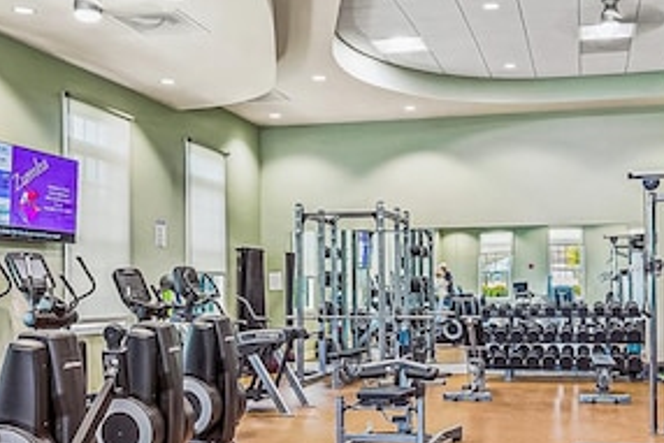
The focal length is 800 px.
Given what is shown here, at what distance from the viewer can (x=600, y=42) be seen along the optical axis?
8.26m

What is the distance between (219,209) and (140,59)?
3091 mm

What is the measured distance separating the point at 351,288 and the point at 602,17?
13.4ft

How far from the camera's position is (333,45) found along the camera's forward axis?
7692 millimetres

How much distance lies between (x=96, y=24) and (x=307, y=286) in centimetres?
500

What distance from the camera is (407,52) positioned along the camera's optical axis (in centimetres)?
883

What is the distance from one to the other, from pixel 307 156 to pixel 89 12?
5845 mm

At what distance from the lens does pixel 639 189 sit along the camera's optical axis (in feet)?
32.2

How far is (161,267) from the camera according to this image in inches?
346

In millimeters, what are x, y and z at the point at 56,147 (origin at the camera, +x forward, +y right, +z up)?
(7325, -2396, 641)

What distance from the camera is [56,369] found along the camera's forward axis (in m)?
3.82

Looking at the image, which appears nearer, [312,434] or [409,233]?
[312,434]

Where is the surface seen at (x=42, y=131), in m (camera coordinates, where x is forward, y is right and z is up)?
(7.18, -2.46, 0.77)

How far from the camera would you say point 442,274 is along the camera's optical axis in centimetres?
1075

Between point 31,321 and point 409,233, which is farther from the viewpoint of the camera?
point 409,233

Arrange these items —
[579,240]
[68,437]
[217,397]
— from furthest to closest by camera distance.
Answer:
[579,240] → [217,397] → [68,437]

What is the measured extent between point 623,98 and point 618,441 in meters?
5.30

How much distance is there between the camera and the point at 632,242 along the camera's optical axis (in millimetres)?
8782

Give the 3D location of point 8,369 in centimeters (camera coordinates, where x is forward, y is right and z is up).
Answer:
(379, -148, -69)

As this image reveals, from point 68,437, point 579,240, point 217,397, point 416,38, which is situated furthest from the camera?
point 579,240

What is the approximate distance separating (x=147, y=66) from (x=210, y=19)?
157 cm

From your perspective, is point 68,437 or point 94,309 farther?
point 94,309

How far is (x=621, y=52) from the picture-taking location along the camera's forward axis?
28.1 feet
